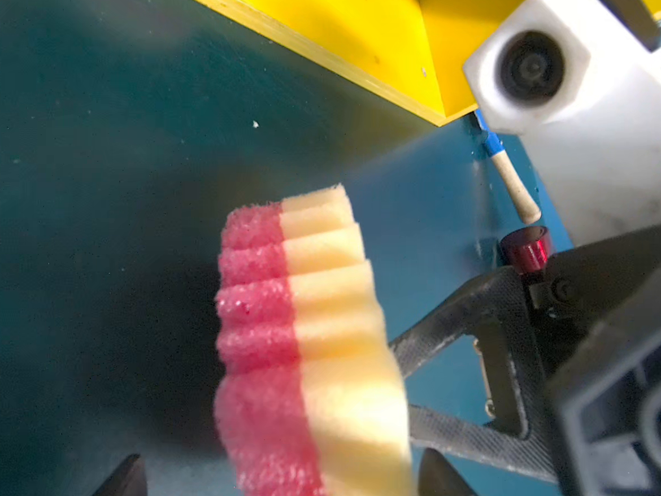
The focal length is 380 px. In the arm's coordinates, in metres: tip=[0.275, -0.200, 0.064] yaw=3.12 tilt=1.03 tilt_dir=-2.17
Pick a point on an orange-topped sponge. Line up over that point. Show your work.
Orange-topped sponge: at (311, 400)
Going straight down, the gripper lands at: (278, 472)
Gap right in the image ≈ -0.003 m
Gap up in the image ≈ 0.016 m
Image right, in the arm's axes = (cos(yaw), sin(yaw)) = (cos(3.12), sin(3.12)) = (-1.000, 0.022)
Image up, in the arm's axes = (-sin(yaw), cos(yaw)) = (-0.022, -1.000)
Move = gap right · image right + gap up · image up = -0.003 · (-1.000, 0.022) + 0.016 · (-0.022, -1.000) = (0.003, -0.016) m
New position = tip + move = (0.275, -0.200) + (0.003, -0.016) = (0.278, -0.216) m
Distance to move = √(0.003² + (-0.016)²) = 0.016 m
Lined up to begin with (within 0.02 m)? 0.016 < 0.02, so yes
